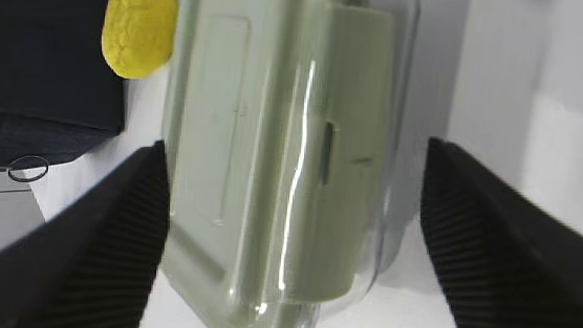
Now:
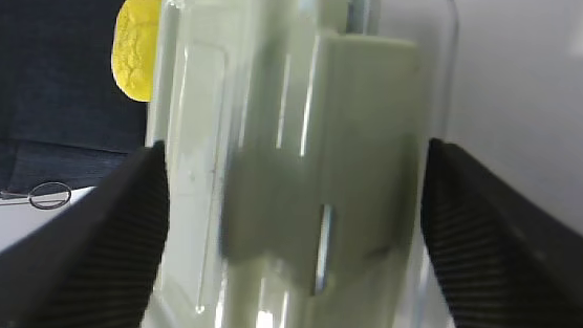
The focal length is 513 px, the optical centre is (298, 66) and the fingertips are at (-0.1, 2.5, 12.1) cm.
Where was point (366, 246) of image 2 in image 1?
[356, 155]
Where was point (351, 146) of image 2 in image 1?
[351, 83]
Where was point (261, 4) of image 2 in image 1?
out of view
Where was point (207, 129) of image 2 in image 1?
[229, 80]
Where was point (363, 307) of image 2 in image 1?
[352, 201]
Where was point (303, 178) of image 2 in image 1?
[317, 104]
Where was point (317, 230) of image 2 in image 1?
[326, 141]
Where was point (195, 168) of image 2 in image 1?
[218, 109]
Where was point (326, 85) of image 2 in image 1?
[335, 40]
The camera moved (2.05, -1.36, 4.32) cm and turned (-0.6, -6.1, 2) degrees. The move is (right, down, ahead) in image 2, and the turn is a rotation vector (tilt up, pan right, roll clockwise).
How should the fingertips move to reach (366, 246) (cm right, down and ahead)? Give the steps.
Same point in image 1: (356, 155)
Lens distortion: small
Corrected for the turn = (356, 155) rotated by (0.6, 6.1, -2) degrees = (415, 148)
Disparity in y = 148 − 246 = -98 px
Pixels from centre = 148 − 66 = 82 px
Depth = (focal length × move down − pixels from centre × move ahead) / disparity = (513 × (-1.36) − 82 × 4.32) / (-98) = (-697.68 − 354.24) / (-98) = -1051.92 / (-98) = 10.7 cm
Right of the camera = (x − centre x) × depth / focal length = (366 − 298) × 10.7 / 513 = 1.4 cm
Down from the camera = (y − centre y) × depth / focal length = (246 − 66) × 10.7 / 513 = 3.8 cm
Offset = (right, down, depth) − fingertips = (1.4, 3.8, 10.7) − (-0.1, 2.5, 12.1) = (1.5, 1.3, -1.4) cm
If I closed now, would that point be between the fingertips? yes
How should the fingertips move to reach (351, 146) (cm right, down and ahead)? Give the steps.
Same point in image 1: (351, 83)
Lens distortion: small
Corrected for the turn = (351, 83) rotated by (0.6, 6.1, -2) degrees = (407, 75)
Disparity in y = 75 − 146 = -71 px
Pixels from centre = 75 − 66 = 9 px
Depth = (focal length × move down − pixels from centre × move ahead) / disparity = (513 × (-1.36) − 9 × 4.32) / (-71) = (-697.68 − 38.88) / (-71) = -736.56 / (-71) = 10.4 cm
Right of the camera = (x − centre x) × depth / focal length = (351 − 298) × 10.4 / 513 = 1.1 cm
Down from the camera = (y − centre y) × depth / focal length = (146 − 66) × 10.4 / 513 = 1.6 cm
Offset = (right, down, depth) − fingertips = (1.1, 1.6, 10.4) − (-0.1, 2.5, 12.1) = (1.2, -0.9, -1.7) cm
If I closed now, would that point be between the fingertips? maybe
